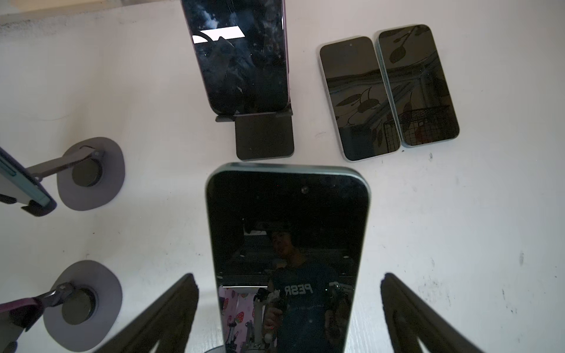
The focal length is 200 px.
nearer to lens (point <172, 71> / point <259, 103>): point <259, 103>
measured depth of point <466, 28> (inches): 11
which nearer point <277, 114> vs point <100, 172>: point <277, 114>
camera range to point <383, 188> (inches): 9
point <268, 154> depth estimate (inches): 9
